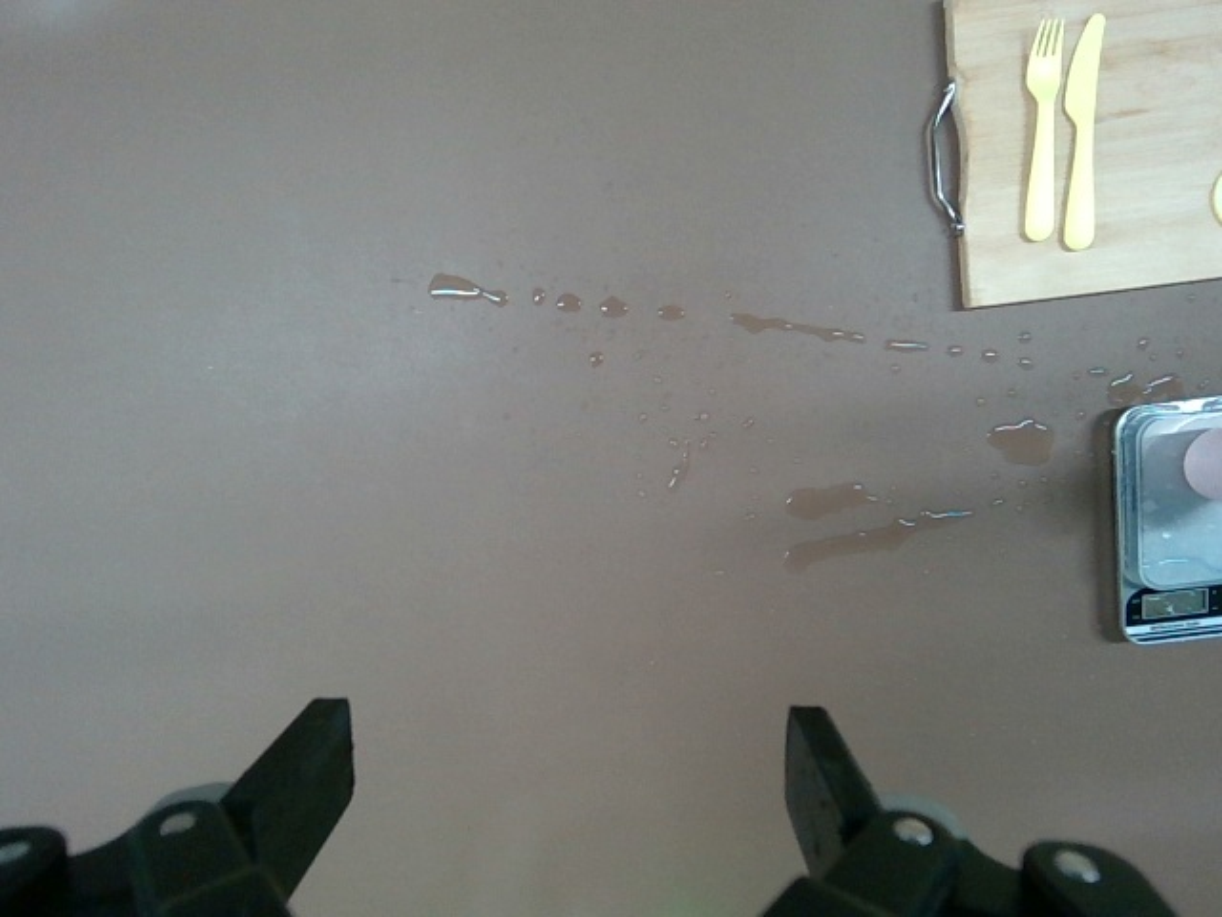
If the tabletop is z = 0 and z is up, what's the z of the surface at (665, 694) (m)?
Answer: 0.000 m.
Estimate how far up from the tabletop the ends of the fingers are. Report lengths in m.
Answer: 0.461 m.
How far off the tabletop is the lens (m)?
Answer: 0.615 m.
